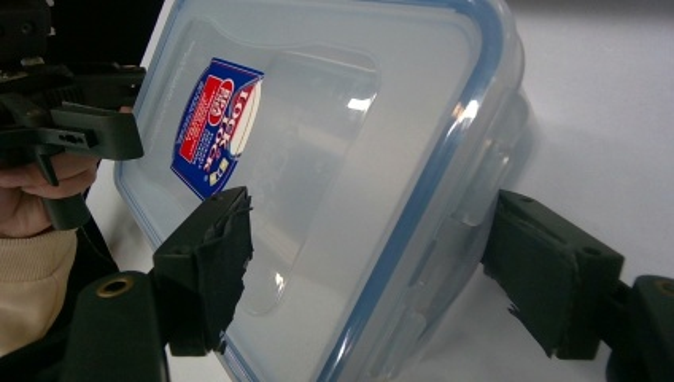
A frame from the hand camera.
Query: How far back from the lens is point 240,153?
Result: 12 centimetres
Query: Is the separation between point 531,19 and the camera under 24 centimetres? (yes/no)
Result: Yes
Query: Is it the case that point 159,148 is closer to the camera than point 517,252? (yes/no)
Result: No
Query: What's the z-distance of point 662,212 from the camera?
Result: 10 centimetres
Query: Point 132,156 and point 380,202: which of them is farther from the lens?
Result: Point 132,156
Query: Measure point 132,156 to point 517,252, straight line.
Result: 17 centimetres
